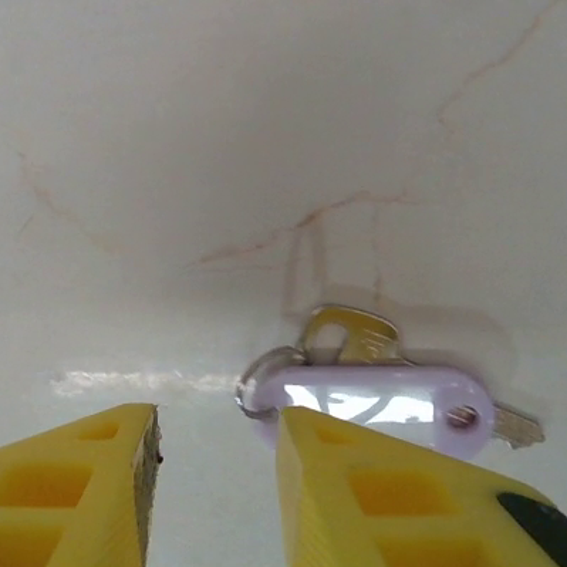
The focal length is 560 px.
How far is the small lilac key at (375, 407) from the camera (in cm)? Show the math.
Actual span ≈ 5.1 cm
Edges: (252, 399), (495, 415)
Span in the image = √((495 - 252)² + (415 - 399)²) = 244 px
Distance from the camera = focal length · actual span / span in the image = 560 · 5.1 / 244 = 11.7 cm
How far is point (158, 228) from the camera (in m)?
0.119
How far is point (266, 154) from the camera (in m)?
0.111
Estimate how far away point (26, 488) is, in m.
0.072
